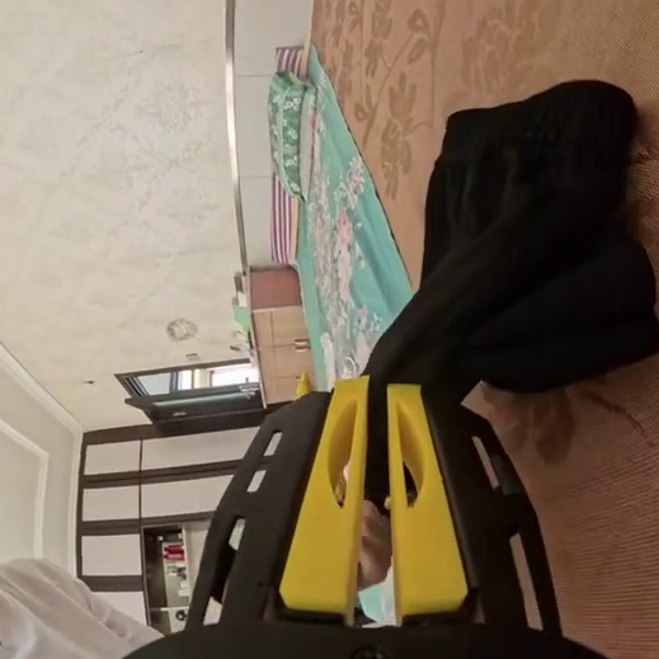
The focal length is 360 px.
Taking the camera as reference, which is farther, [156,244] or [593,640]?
[156,244]

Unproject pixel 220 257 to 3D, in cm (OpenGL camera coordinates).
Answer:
(-67.0, 45.2, -216.2)

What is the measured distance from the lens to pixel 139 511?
3.131 metres

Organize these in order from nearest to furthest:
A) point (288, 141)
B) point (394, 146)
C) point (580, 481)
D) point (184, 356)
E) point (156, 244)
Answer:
point (580, 481)
point (394, 146)
point (288, 141)
point (156, 244)
point (184, 356)

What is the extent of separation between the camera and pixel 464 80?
300 millimetres

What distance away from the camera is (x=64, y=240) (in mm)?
1775

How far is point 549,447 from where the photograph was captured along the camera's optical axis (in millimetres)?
207

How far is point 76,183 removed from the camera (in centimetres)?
155.0

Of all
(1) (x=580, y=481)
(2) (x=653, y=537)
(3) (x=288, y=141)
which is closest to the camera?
(2) (x=653, y=537)

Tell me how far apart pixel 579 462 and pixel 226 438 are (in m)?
3.856

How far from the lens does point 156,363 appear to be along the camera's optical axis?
9.341ft

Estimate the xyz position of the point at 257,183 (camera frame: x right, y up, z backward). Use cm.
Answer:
(-38.8, 77.3, -183.0)

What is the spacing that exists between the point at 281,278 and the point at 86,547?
11.153 ft

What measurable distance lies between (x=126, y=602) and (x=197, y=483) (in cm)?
149.7

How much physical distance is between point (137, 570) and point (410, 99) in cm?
412.1

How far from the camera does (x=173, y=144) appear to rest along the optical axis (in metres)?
1.566

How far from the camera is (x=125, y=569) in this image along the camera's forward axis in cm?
277.8

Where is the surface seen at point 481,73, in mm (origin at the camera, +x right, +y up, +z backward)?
(130, 241, -268)

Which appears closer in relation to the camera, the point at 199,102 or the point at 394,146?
the point at 394,146

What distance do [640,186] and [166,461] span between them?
408.0 cm

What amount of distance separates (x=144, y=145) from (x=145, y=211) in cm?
38.5

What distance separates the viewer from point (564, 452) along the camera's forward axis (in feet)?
0.631

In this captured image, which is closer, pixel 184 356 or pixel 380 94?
pixel 380 94
